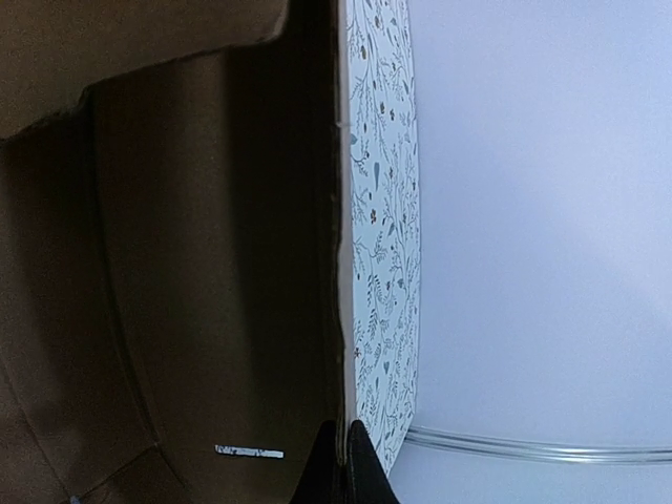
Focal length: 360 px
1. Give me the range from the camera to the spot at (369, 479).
About 0.062 m.
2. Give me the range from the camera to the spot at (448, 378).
About 0.667 m.
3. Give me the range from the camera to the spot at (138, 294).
About 0.148 m.
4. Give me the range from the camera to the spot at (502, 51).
About 0.454 m.
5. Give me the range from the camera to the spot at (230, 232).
About 0.127 m.
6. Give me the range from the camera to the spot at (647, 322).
About 0.465 m.
